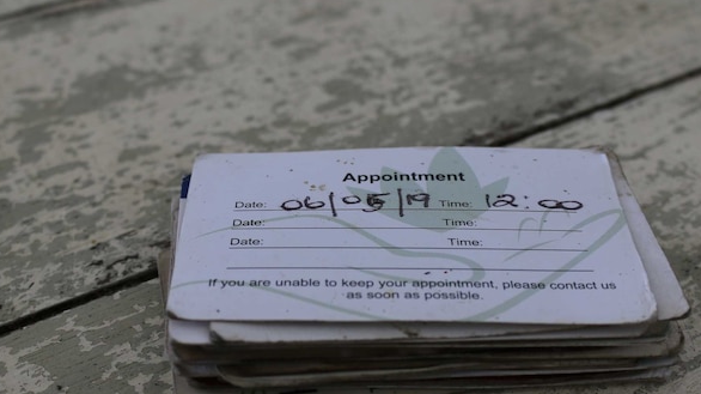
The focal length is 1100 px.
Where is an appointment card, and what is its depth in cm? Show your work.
Location: (408, 238)
Edge pixels: (178, 235), (634, 242)
Size in pixels = sqrt((634 - 178)**2 + (242 - 235)**2) = 456 px
Physical size ~ 8.5 cm
Distance = focal length * physical size / size in pixels = 1100 * 8.5 / 456 = 20.5 cm
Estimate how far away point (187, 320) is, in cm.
19.1
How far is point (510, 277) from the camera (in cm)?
19.9
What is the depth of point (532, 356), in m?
0.20
